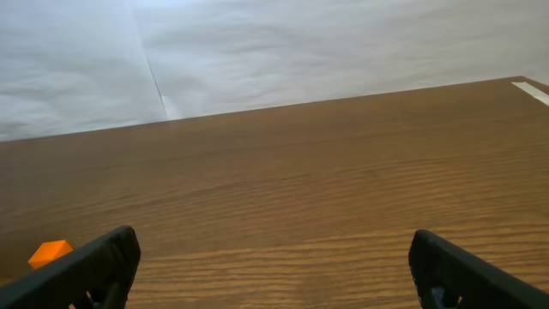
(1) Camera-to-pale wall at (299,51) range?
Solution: 57 centimeters
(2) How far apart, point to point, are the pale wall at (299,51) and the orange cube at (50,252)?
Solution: 51 centimeters
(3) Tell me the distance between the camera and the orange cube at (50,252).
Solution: 31 centimeters
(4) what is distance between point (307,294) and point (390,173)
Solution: 21 centimeters
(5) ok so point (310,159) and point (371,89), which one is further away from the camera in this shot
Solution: point (371,89)
